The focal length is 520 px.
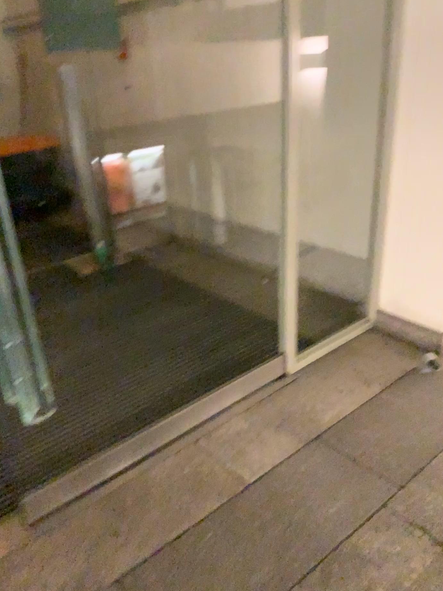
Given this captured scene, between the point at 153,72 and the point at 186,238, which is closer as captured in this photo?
the point at 153,72

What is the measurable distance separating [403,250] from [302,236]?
27.0 inches

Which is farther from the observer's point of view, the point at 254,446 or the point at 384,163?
the point at 384,163

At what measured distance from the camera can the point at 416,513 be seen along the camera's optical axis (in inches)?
65.2

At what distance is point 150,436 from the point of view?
1916 mm

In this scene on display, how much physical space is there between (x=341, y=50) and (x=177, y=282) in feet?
5.53

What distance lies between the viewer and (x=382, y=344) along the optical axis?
8.55 feet

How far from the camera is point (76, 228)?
4.59 meters

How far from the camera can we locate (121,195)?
4.27 metres

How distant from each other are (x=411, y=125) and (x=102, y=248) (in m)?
2.25

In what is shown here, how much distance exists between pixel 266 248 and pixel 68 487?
2119mm

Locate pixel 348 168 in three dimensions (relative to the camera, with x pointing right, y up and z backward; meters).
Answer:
(0.67, 0.67, -2.73)

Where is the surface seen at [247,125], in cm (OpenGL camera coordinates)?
(16, 107, -325)

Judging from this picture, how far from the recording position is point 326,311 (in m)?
2.93

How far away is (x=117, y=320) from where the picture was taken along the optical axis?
2978 millimetres

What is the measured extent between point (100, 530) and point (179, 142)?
9.35 feet

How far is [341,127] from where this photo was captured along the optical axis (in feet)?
8.87

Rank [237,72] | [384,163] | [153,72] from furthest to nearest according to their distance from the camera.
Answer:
[153,72] → [237,72] → [384,163]

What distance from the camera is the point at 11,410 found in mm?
2256

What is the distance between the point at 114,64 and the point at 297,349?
265cm

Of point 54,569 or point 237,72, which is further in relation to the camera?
point 237,72

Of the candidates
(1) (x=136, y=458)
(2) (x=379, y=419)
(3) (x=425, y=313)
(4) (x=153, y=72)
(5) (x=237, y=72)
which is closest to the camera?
(1) (x=136, y=458)

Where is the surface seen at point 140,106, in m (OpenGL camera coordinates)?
(-0.60, 1.41, -3.83)
